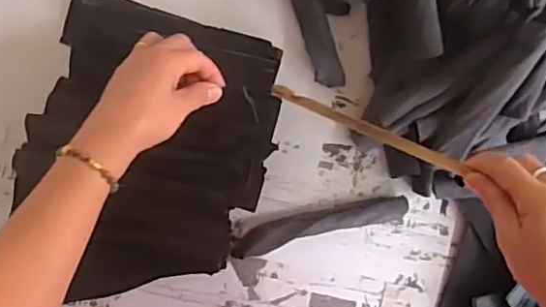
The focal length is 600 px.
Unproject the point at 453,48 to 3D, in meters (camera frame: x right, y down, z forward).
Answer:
(0.172, -0.100, 0.569)

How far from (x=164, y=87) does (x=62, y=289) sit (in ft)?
0.56

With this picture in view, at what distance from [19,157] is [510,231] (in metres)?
0.41

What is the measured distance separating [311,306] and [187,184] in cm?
19.5

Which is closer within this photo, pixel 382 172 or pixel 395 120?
pixel 395 120

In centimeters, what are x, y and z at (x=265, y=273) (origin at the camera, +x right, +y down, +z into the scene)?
(-0.8, 12.6, 62.7)

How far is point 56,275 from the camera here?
0.42 metres

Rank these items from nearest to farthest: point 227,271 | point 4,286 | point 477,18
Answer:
point 4,286, point 477,18, point 227,271

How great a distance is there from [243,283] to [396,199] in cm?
18.3

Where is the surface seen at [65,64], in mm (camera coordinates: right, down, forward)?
(-205, -88, 587)

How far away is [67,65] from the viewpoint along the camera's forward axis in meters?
0.59

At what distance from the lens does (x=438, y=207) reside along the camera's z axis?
651 mm

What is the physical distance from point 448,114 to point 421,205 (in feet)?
0.40

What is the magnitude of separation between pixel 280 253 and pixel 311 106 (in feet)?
0.63

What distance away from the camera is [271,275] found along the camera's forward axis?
62.8 centimetres

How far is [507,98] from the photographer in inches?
21.07

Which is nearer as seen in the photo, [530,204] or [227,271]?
[530,204]

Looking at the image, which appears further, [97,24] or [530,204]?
[97,24]

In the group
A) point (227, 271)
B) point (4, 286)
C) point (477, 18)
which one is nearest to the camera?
point (4, 286)

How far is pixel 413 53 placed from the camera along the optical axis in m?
0.56

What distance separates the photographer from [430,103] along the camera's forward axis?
571mm

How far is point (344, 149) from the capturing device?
632 mm

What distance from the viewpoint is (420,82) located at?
579mm
